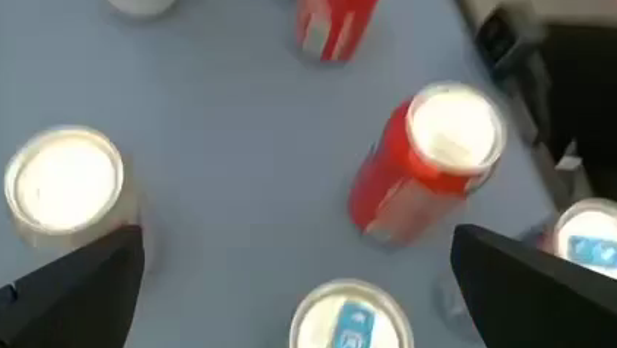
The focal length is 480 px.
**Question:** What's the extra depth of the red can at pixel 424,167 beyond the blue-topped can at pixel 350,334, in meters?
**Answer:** Approx. 0.07 m.

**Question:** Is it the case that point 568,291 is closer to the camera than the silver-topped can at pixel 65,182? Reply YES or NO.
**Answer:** YES.

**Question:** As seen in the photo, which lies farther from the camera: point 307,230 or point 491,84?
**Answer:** Point 491,84.

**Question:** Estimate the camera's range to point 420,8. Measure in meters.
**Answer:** Approx. 0.49 m.

